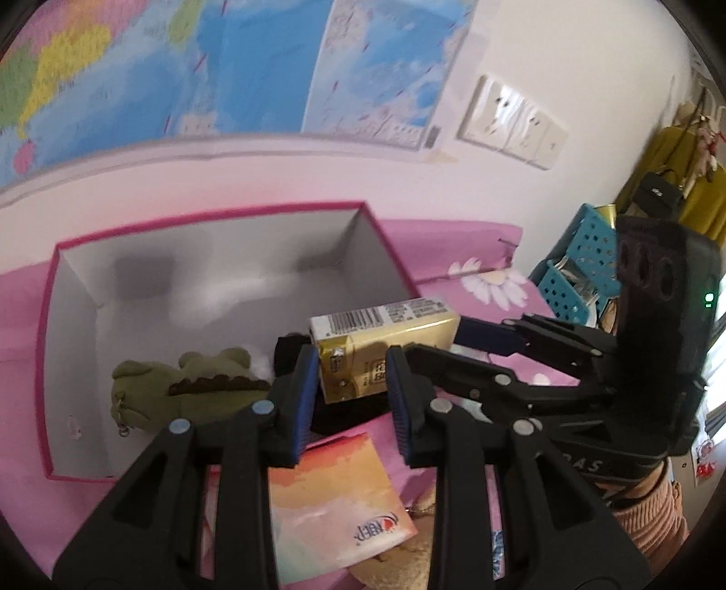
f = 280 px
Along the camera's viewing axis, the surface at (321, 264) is 29.9 cm out.
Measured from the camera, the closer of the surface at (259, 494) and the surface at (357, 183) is the surface at (259, 494).
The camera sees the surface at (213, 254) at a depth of 22.1 cm.
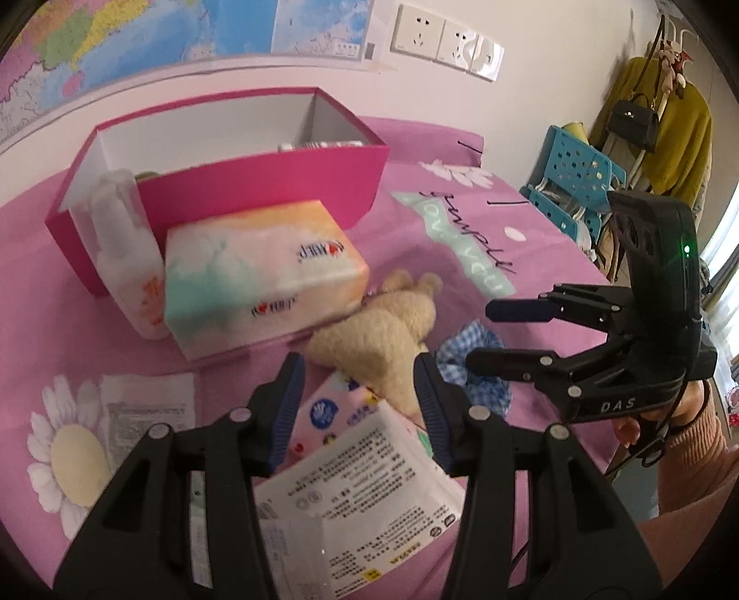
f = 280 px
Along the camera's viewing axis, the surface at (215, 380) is 15.9 cm out.
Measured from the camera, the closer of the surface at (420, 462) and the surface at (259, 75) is the surface at (420, 462).
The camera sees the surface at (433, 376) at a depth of 9.6 cm.
